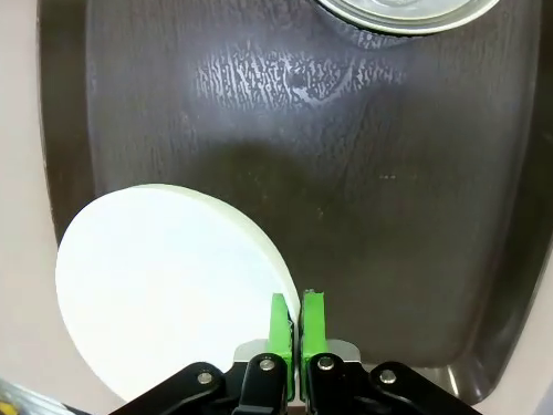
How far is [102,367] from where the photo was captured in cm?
18.5

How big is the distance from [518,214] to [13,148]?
32.9 centimetres

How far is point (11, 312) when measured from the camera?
310 millimetres

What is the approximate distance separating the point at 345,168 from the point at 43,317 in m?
0.281

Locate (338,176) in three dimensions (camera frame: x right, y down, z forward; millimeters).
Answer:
(33, -16, 209)

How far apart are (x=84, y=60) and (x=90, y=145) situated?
0.052 metres

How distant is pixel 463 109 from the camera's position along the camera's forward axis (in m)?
0.183

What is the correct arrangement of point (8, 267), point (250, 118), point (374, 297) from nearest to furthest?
1. point (250, 118)
2. point (374, 297)
3. point (8, 267)

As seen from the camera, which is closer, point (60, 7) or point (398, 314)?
point (60, 7)

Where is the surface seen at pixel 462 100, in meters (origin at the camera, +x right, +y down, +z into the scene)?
(0.093, -0.054, 0.182)

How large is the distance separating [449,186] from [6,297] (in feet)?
1.204

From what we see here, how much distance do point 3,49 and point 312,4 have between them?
21.0 centimetres

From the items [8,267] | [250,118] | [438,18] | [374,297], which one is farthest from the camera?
[8,267]

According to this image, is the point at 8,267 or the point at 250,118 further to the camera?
the point at 8,267

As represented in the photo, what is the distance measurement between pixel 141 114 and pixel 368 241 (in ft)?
0.484

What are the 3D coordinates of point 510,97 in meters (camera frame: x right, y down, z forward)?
(0.119, -0.057, 0.176)

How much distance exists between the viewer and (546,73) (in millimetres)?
164

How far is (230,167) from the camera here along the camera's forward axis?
0.714ft

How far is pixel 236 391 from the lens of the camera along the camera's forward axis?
0.333 ft

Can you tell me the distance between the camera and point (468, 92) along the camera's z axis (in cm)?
18.0

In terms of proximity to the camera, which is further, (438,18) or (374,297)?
(374,297)

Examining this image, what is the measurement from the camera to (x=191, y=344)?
7.37 inches

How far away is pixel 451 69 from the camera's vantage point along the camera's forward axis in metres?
0.177
